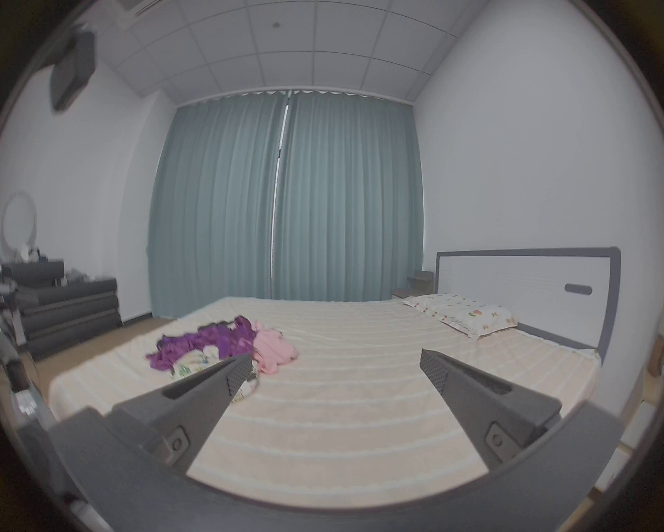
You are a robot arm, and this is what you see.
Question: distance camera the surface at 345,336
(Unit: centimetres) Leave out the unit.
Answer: 80.2

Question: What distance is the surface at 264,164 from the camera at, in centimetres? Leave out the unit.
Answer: 167.9

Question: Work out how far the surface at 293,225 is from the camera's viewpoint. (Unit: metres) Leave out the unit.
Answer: 1.750

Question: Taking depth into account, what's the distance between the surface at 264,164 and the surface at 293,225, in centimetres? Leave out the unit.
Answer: 76.3

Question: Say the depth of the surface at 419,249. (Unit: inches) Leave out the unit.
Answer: 74.6

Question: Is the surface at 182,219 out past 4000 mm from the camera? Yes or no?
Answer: No.

